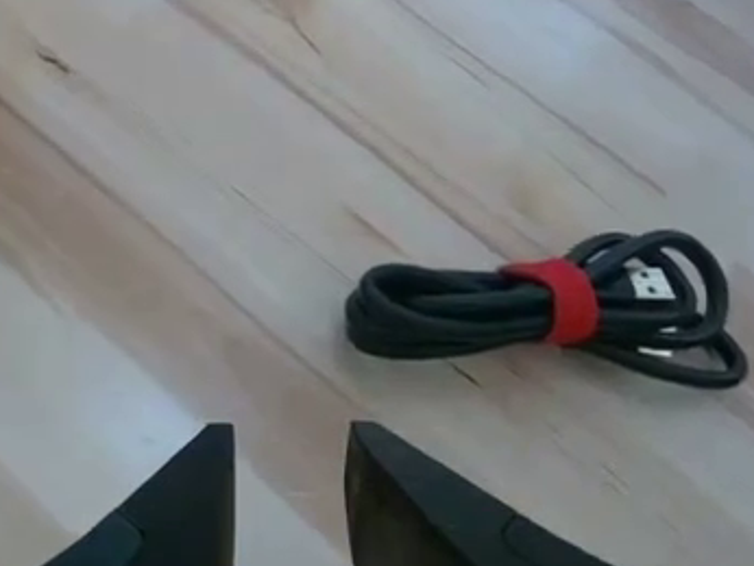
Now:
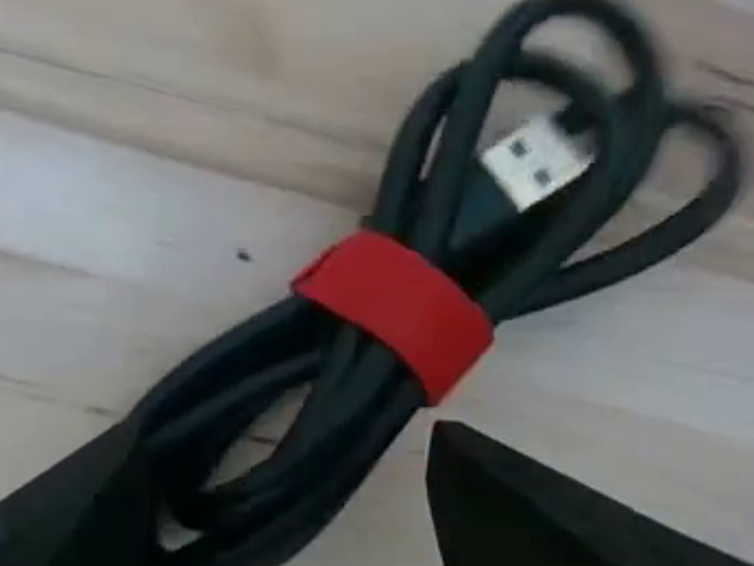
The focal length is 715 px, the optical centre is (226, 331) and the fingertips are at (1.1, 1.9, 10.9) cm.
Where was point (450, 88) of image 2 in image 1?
[615, 240]
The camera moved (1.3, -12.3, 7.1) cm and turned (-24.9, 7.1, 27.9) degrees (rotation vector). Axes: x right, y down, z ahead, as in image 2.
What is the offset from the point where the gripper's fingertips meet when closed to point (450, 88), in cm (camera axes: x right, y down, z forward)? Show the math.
Same point in image 1: (615, 240)
Lens distortion: small
Corrected for the turn = (615, 240) rotated by (24.9, -7.1, -27.9) degrees = (399, -285)
Disparity in y = -285 - 88 = -373 px
Pixels from centre = -285 - 331 = -616 px
Depth = (focal length * move down - pixels from centre * move ahead) / disparity = (715 * (-12.3) - (-616) * 7.1) / (-373) = (-8794.5 - (-4373.6)) / (-373) = -4420.9 / (-373) = 11.9 cm
Right of the camera = (x - centre x) * depth / focal length = (450 - 226) * 11.9 / 715 = 3.7 cm
Down from the camera = (y - centre y) * depth / focal length = (88 - 331) * 11.9 / 715 = -4.0 cm
Offset = (right, down, depth) - fingertips = (3.7, -4.0, 11.9) - (1.1, 1.9, 10.9) = (2.6, -5.9, 1.0) cm
Is that point where the fingertips would close? no
